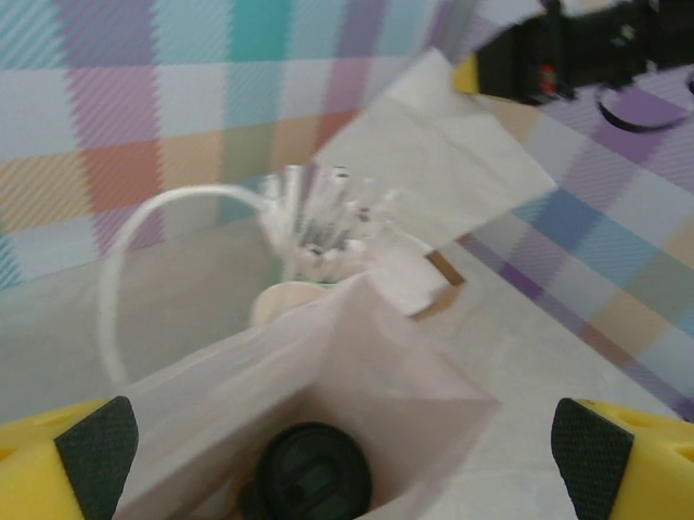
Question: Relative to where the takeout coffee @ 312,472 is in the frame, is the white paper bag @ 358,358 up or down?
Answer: Up

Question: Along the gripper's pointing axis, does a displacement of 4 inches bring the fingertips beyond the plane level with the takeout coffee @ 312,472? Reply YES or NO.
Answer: NO

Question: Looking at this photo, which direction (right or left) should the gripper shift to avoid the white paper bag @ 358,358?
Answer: Left

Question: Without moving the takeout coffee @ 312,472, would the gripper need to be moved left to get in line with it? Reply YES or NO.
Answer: YES

